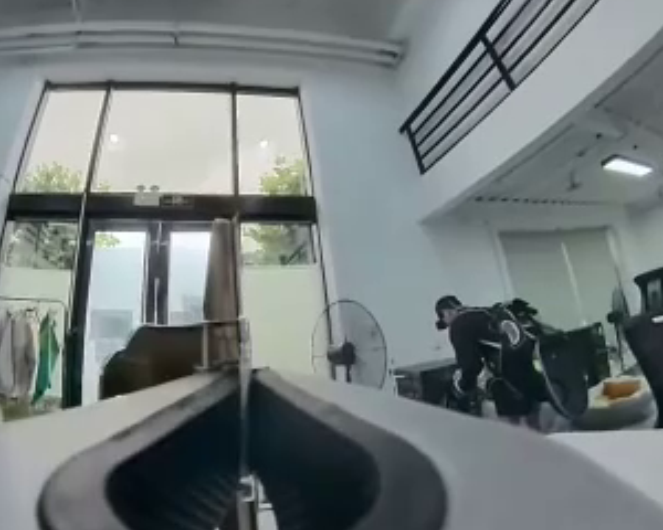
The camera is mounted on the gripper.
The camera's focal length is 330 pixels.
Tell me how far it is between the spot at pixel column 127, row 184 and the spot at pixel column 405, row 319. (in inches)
140.0 in

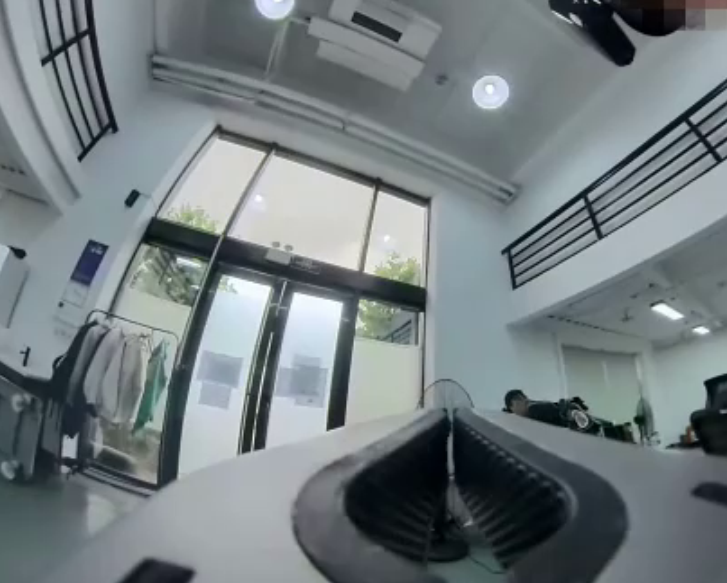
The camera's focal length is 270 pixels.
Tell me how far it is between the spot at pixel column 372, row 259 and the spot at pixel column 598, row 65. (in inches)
187.1 in

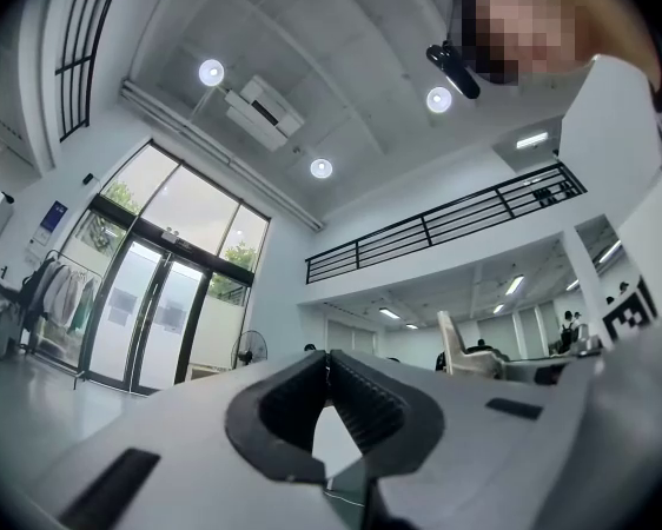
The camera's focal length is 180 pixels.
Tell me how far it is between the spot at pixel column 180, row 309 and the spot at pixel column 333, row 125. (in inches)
216.5 in

